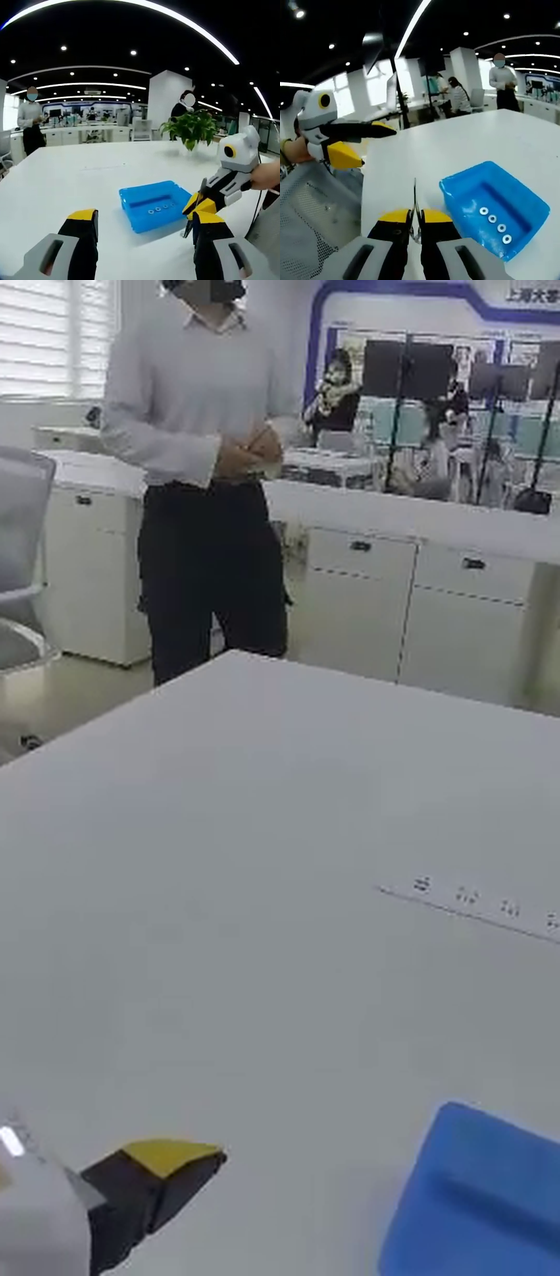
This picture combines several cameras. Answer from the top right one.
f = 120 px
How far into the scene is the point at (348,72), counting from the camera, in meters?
3.32 m

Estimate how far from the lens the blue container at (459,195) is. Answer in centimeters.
21 cm

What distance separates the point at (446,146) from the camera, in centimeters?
43 cm

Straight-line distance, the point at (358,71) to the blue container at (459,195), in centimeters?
465 cm

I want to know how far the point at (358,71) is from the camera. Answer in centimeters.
342 cm

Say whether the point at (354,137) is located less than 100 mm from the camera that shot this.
no

